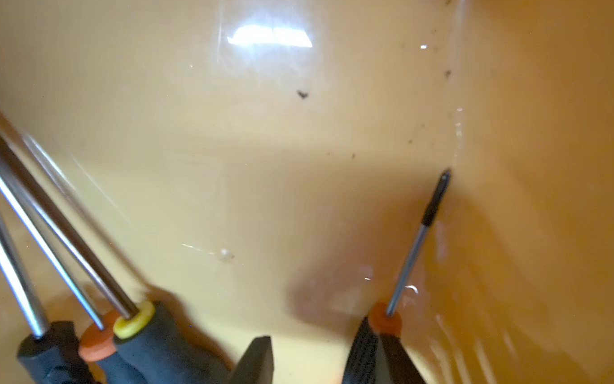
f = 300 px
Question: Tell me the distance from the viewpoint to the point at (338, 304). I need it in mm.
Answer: About 113 millimeters.

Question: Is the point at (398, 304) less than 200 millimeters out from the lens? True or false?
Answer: True

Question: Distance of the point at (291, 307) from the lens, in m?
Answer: It's about 0.117 meters away.

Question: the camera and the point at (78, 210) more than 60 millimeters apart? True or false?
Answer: True

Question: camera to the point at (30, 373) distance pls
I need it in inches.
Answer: Roughly 4.8 inches from the viewpoint.

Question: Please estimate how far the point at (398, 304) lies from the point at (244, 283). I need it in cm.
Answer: They're about 5.7 centimeters apart.

